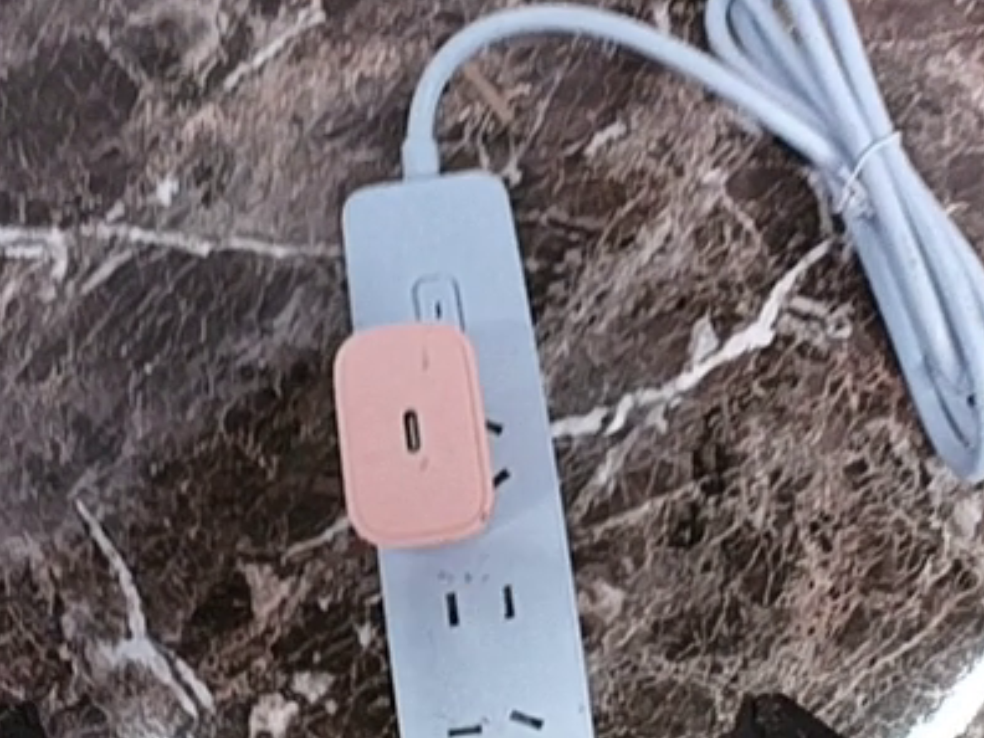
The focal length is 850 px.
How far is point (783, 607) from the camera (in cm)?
20.0
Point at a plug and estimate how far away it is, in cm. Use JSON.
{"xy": [408, 391], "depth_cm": 16.1}
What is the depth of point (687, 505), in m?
0.213
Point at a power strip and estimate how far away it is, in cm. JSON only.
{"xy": [480, 610], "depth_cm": 18.5}
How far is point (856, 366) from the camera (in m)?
0.217
